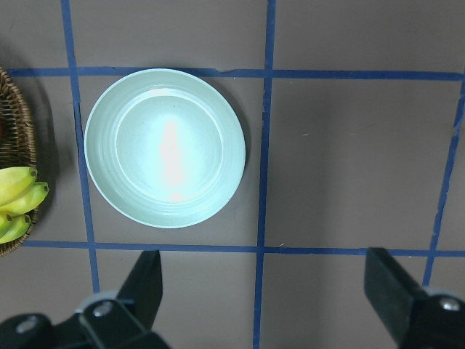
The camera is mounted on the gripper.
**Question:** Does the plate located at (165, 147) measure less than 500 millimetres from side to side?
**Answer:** yes

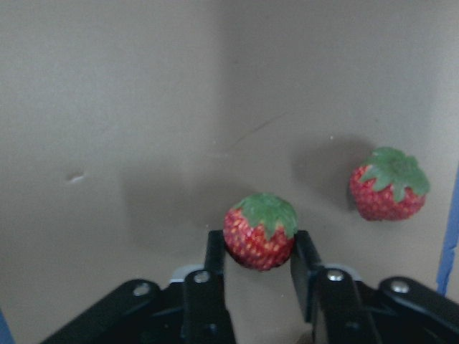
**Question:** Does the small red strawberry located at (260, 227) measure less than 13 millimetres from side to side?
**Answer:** no

